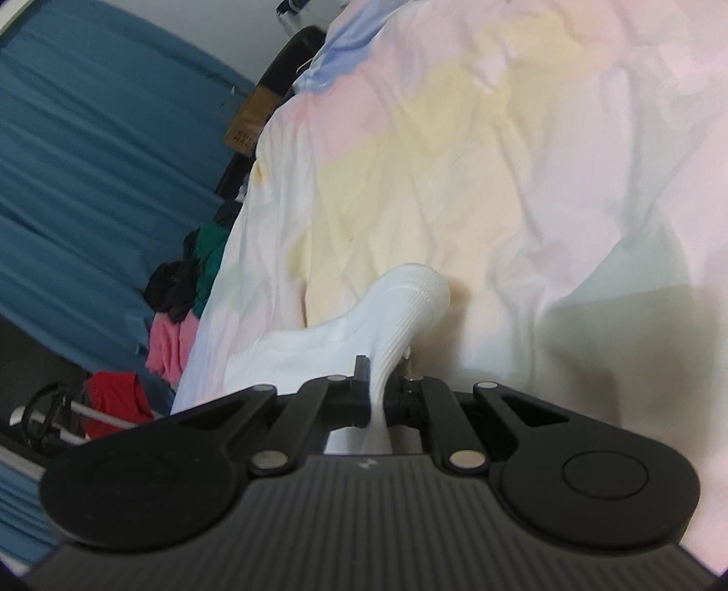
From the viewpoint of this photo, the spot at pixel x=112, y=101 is 1.04 m away.
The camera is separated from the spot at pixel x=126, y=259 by 1.24 m.
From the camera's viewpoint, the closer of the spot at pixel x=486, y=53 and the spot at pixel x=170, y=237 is the spot at pixel x=486, y=53.
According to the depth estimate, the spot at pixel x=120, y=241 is 1.21 m from the camera.
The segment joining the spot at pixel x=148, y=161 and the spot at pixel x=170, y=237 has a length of 0.37 m.
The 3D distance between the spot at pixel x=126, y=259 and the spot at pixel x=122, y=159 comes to 0.46 m.
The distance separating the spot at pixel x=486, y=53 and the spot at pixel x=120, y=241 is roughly 1.57 m.
